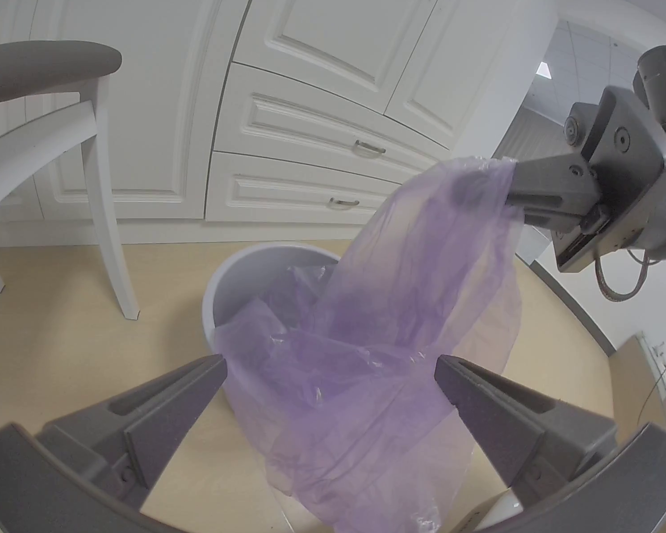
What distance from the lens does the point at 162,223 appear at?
0.474 meters

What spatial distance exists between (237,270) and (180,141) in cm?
32.4

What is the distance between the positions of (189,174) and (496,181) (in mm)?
536

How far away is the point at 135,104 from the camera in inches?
10.67

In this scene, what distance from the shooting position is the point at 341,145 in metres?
0.549

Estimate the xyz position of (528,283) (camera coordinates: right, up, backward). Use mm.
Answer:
(1405, -153, -1371)

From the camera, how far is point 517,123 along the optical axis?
4101 mm

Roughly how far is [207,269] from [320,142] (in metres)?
0.416

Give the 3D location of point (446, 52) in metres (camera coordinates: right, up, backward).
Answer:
(0.325, 0.591, -0.448)

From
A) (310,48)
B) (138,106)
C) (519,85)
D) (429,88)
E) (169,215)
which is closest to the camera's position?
(138,106)

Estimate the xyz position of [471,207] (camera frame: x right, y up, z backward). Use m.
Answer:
(0.070, 0.029, -0.104)

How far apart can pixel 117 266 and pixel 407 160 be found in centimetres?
79.8

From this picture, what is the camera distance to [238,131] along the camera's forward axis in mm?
410

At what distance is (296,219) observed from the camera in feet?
2.190

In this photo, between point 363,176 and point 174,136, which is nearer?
point 174,136

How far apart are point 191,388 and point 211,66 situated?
19.17 inches

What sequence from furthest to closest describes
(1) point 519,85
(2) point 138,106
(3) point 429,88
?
(1) point 519,85, (3) point 429,88, (2) point 138,106

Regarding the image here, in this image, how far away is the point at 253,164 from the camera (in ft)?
1.582

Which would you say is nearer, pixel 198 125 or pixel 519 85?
pixel 198 125

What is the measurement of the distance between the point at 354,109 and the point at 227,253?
19.57 inches

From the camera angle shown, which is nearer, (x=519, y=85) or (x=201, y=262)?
(x=201, y=262)

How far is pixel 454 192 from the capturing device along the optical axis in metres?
0.105

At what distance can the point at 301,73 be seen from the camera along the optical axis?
0.375 m
